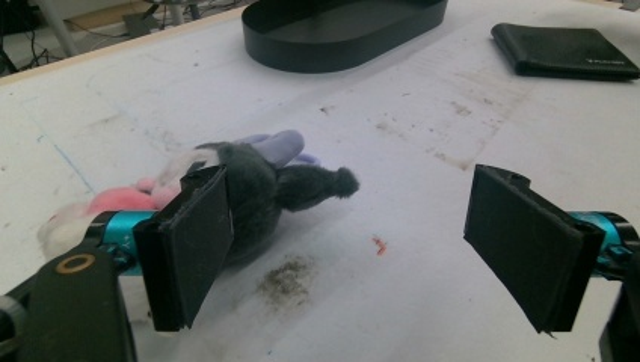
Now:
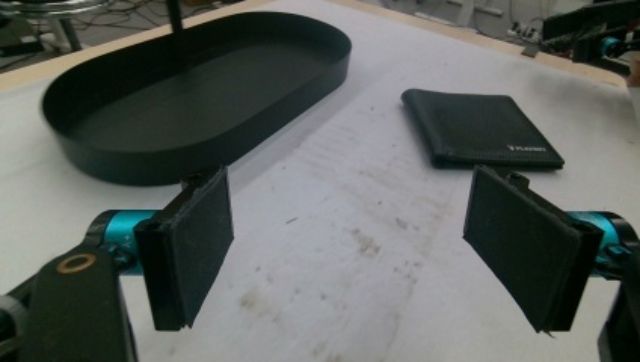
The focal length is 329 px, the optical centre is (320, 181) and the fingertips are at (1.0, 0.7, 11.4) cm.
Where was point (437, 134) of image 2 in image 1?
[522, 50]
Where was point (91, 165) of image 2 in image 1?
[269, 56]
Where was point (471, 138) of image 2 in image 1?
[553, 53]
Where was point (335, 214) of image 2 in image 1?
[438, 93]
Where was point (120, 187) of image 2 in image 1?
[288, 74]
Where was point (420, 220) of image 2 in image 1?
[503, 101]
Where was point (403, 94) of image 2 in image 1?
[493, 28]
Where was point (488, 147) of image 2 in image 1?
[568, 59]
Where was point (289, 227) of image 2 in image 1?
[404, 97]
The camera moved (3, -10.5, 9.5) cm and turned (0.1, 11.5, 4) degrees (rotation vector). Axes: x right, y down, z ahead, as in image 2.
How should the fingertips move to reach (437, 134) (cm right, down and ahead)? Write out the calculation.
Match in image 1: (522, 50)
Lens distortion: small
Without the rotation = (522, 50) rotated by (-0.1, -11.5, -4) degrees = (432, 52)
Parallax in y = 52 - 134 = -82 px
Pixels from centre = 52 - 181 = -129 px
Depth = (focal length × move down - pixels from centre × move ahead) / parallax = (329 × (-10.5) - (-129) × 9.5) / (-82) = (-3454.5 - (-1225.5)) / (-82) = -2229 / (-82) = 27.2 cm
Right of the camera = (x - centre x) × depth / focal length = (437 - 320) × 27.2 / 329 = 9.7 cm
Down from the camera = (y - centre y) × depth / focal length = (134 - 181) × 27.2 / 329 = -3.9 cm
Offset = (right, down, depth) - fingertips = (9.7, -3.9, 27.2) - (1.0, 0.7, 11.4) = (8.7, -4.6, 15.8) cm
Would the fingertips close on that exact spot? no
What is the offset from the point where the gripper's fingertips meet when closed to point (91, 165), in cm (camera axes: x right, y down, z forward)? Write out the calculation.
Match in image 1: (269, 56)
Lens distortion: small
Without the rotation = (269, 56) rotated by (-0.1, -11.5, -4) degrees = (189, 56)
Parallax in y = 56 - 165 = -109 px
Pixels from centre = 56 - 181 = -125 px
Depth = (focal length × move down - pixels from centre × move ahead) / parallax = (329 × (-10.5) - (-125) × 9.5) / (-109) = (-3454.5 - (-1187.5)) / (-109) = -2267 / (-109) = 20.8 cm
Right of the camera ≈ -14.7 cm
Down from the camera ≈ -1.0 cm
Offset = (right, down, depth) - fingertips = (-14.7, -1.0, 20.8) - (1.0, 0.7, 11.4) = (-15.7, -1.7, 9.4) cm
Would the fingertips close on that exact spot? no
